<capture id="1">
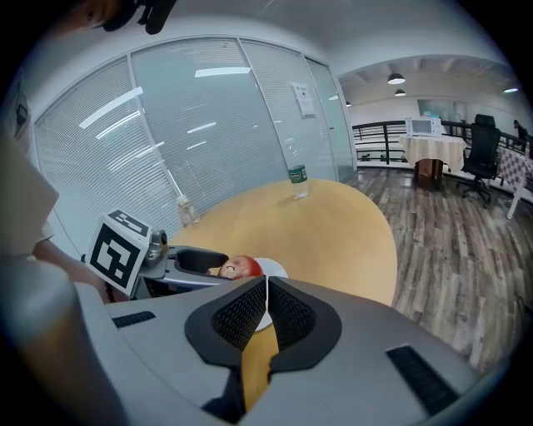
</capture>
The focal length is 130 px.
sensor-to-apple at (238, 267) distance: 185 mm
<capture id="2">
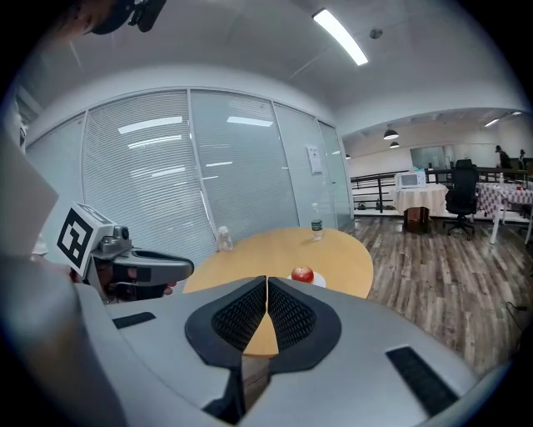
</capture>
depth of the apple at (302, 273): 381 mm
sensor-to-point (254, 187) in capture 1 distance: 1180 mm
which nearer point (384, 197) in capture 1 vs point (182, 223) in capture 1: point (182, 223) in capture 1
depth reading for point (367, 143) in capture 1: 2174 mm
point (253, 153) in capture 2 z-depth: 1291 mm
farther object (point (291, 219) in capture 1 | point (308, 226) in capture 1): point (291, 219) in capture 1
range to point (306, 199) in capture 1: 474 mm
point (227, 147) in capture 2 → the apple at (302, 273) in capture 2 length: 1245 mm
